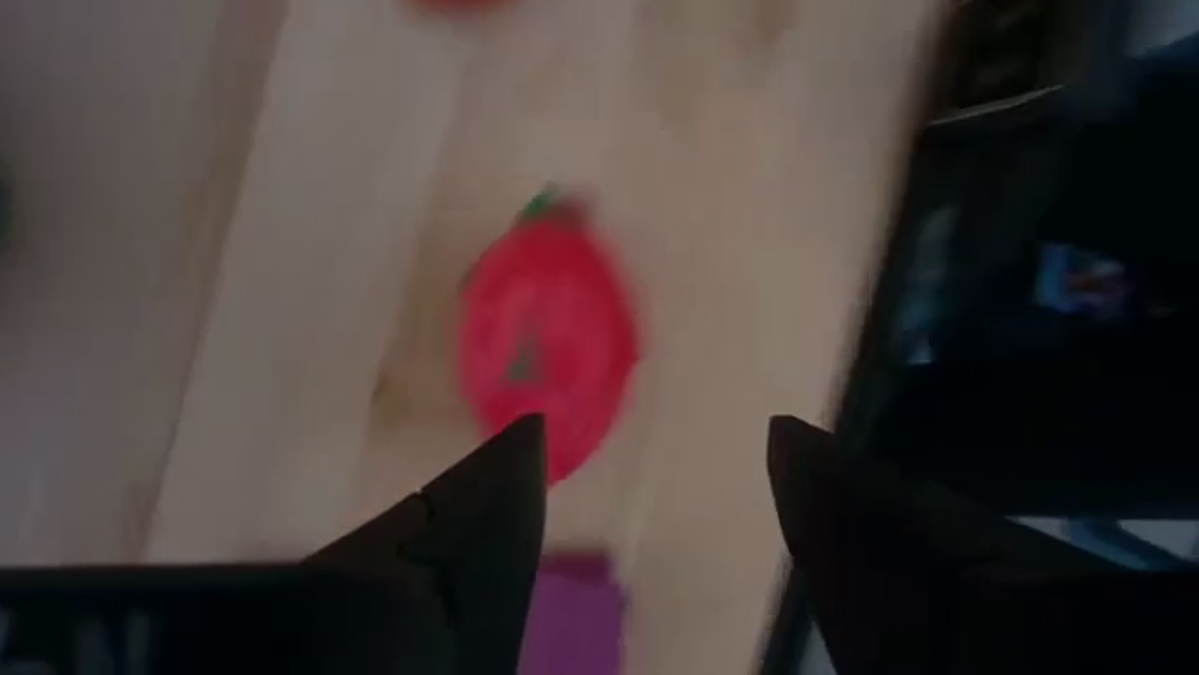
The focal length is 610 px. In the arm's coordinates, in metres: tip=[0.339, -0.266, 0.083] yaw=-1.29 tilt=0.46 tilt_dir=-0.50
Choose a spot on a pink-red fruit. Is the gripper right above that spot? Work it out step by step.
Pink-red fruit: at (546, 353)
Going straight down, the gripper lands at: (585, 415)
Offset right in the picture ≈ -0.010 m
Offset up in the picture ≈ 0.016 m
Picture right, in the arm's axes = (cos(yaw), sin(yaw)) = (cos(-1.29), sin(-1.29)) = (0.277, -0.961)
Picture up, in the arm's axes = (-sin(yaw), cos(yaw)) = (0.961, 0.277)
Move = offset right × picture right + offset up × picture up = -0.010 × (0.277, -0.961) + 0.016 × (0.961, 0.277) = (0.013, 0.014) m
Target = tip + move = (0.339, -0.266) + (0.013, 0.014) = (0.352, -0.252) m
Distance to move = √(0.013² + 0.014²) = 0.019 m
Lined up (within 0.02 m)? 0.019 < 0.02, so yes
